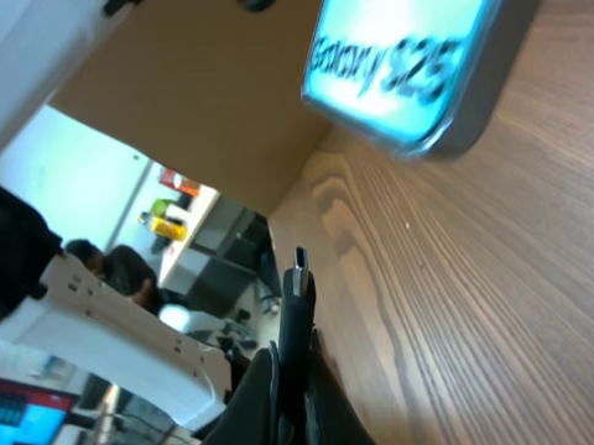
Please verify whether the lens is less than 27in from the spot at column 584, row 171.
Yes
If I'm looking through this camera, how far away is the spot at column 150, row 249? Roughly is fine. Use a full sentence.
Relative to the camera, the spot at column 150, row 249 sits at a depth of 98in.
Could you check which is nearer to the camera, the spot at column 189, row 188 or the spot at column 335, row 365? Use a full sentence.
Weighing the spot at column 189, row 188 against the spot at column 335, row 365 for camera distance, the nearer is the spot at column 335, row 365.
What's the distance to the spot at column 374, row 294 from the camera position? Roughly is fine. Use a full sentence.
The spot at column 374, row 294 appears at a camera distance of 20in.
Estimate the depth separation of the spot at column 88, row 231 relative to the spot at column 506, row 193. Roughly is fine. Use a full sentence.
The additional distance from the camera to the spot at column 88, row 231, beyond the spot at column 506, row 193, is 78in.
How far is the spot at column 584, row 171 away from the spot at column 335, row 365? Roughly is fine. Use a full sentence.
The distance separating the spot at column 584, row 171 and the spot at column 335, row 365 is roughly 13in.
